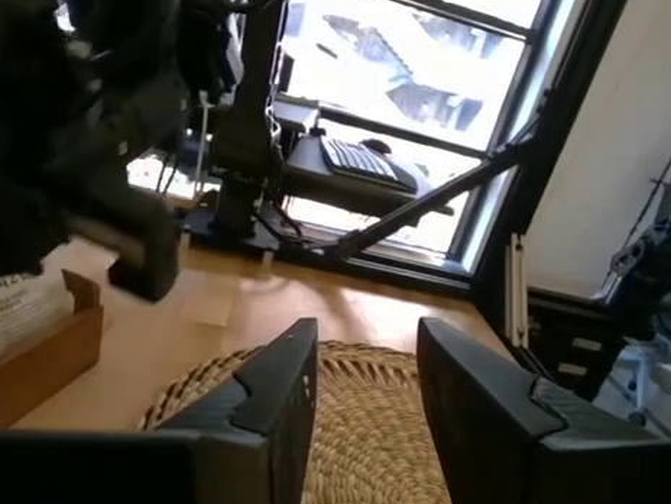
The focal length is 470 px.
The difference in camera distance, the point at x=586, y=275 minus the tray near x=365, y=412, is 2.889m.
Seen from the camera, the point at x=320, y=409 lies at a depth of 0.356m.
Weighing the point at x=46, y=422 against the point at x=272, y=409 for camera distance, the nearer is the point at x=272, y=409.
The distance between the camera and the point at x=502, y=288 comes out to 0.641m.
